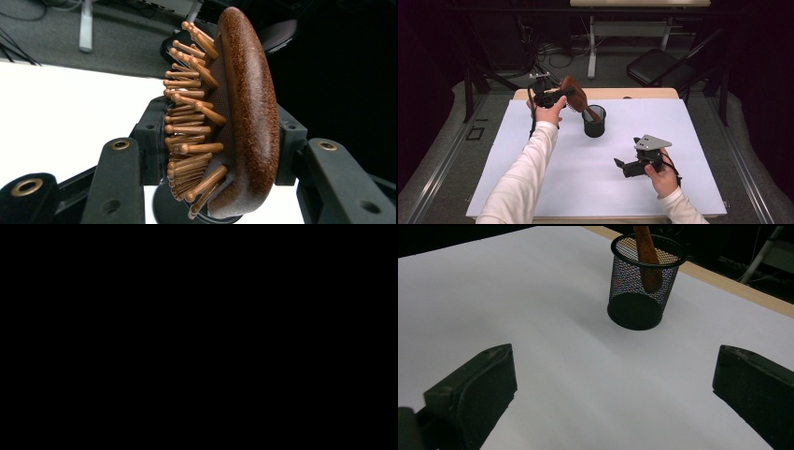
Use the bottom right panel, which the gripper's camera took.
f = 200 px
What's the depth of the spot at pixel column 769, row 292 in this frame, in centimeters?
148.2 centimeters
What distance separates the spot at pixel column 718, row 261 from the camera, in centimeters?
172.5 centimeters
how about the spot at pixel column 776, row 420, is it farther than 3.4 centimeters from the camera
yes
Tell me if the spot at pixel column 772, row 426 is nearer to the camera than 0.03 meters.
no
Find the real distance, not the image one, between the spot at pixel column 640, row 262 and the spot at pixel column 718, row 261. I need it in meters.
1.907 meters
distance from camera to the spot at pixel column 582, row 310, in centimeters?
30.4 centimeters
